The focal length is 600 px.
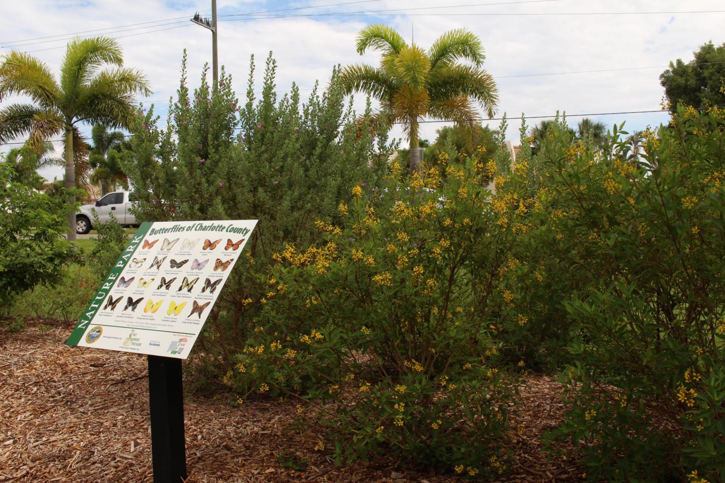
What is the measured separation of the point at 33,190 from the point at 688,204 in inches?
287

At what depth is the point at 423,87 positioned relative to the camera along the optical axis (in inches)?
731

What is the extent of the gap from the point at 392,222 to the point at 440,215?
11.6 inches

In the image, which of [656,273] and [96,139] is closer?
[656,273]

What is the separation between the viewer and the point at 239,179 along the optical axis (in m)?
4.71

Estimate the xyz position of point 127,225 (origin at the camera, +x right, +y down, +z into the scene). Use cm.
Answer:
(-990, -68, 2509)

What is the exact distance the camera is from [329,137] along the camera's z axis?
5449 mm

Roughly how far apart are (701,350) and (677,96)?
111ft

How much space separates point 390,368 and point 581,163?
2.07 meters

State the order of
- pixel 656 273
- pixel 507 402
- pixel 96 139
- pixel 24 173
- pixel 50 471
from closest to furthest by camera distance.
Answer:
pixel 656 273
pixel 507 402
pixel 50 471
pixel 24 173
pixel 96 139

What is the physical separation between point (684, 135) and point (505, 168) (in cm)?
197

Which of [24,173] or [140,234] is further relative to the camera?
[24,173]

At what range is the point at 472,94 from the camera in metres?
19.8

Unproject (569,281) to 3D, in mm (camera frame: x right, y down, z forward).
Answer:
(973, 190, 2805)

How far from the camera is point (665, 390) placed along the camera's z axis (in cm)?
250

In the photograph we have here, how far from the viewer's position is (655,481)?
2.54 meters

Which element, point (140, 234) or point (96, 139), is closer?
point (140, 234)

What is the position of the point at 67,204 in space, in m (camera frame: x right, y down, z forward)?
(-3.69, -0.46, 7.45)

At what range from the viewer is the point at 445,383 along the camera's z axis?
9.85ft

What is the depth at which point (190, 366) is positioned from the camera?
4.96m

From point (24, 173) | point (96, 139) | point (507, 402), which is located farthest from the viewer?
point (96, 139)

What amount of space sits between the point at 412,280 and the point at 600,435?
1.09m

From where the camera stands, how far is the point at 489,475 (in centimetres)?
311
